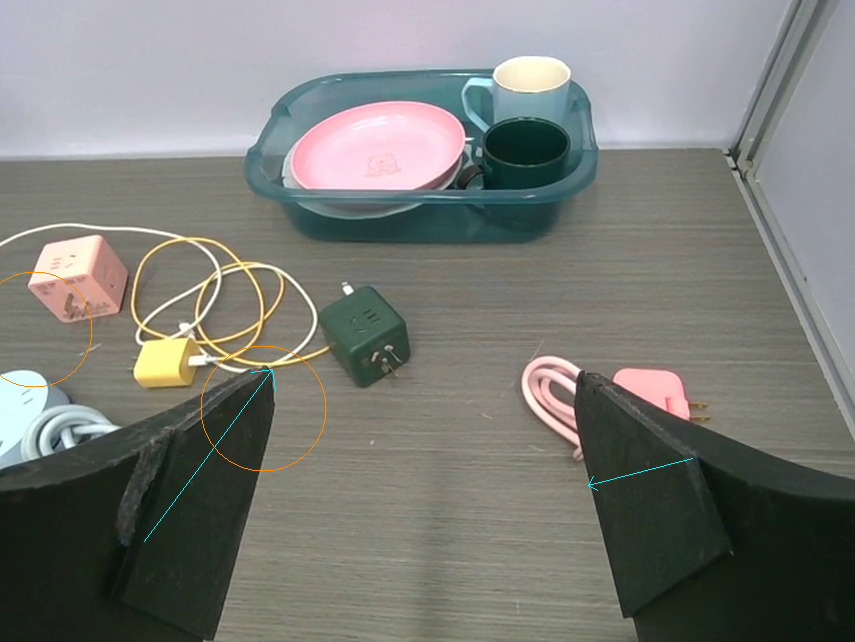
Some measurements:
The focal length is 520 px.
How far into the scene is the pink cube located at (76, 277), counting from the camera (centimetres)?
About 49.3 centimeters.
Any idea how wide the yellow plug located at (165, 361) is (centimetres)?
About 4.6 centimeters.
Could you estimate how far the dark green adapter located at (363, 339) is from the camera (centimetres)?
About 42.0 centimeters.
